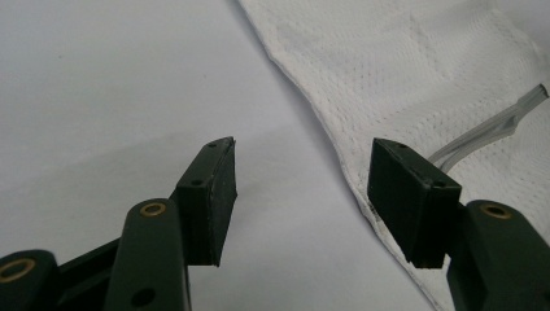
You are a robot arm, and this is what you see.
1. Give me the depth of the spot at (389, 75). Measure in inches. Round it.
8 inches.
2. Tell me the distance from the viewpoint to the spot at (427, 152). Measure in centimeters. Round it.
18 centimeters.
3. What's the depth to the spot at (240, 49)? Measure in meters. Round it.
0.17 meters.
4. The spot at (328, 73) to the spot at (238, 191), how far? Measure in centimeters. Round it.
10 centimeters.
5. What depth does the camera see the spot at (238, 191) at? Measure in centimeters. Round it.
14 centimeters.
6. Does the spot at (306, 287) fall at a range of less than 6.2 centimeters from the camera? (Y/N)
N.
